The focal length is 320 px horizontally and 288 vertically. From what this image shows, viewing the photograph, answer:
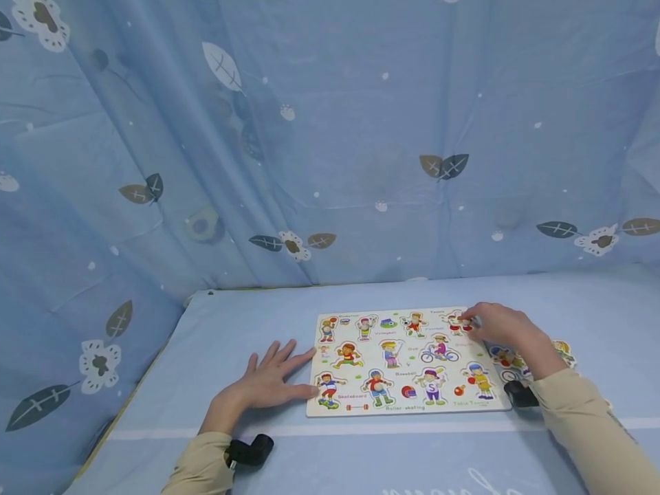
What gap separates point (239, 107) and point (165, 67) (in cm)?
11.7

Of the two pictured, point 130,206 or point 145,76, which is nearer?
point 145,76

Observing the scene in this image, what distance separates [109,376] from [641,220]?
96.4cm

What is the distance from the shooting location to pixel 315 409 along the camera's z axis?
48.8 centimetres

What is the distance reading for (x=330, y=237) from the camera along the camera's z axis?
0.662 m

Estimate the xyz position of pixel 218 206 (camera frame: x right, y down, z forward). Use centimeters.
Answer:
(-21.8, -8.9, 64.5)

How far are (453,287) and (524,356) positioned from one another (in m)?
0.358

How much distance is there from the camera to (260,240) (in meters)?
0.668

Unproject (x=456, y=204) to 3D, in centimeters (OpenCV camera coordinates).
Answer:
(23.5, -8.9, 59.3)

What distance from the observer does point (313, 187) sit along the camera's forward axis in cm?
57.8

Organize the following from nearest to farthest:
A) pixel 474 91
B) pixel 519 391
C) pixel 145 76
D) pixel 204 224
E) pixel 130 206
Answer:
pixel 519 391, pixel 474 91, pixel 145 76, pixel 130 206, pixel 204 224

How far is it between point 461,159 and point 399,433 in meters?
0.474

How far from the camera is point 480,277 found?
72.3 centimetres

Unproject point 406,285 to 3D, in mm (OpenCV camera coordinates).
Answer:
(192, 106, 806)

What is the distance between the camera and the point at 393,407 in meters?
0.476

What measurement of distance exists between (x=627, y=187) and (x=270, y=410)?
0.725m

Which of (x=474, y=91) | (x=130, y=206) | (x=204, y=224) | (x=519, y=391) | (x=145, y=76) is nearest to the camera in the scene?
(x=519, y=391)

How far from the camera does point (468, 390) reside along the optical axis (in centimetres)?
48.4

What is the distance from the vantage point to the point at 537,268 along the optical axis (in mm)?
683

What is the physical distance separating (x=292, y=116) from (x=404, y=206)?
0.850 feet

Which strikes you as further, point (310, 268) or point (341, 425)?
point (310, 268)

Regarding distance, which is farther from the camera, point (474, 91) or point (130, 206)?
point (130, 206)

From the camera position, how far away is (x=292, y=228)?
2.223 ft
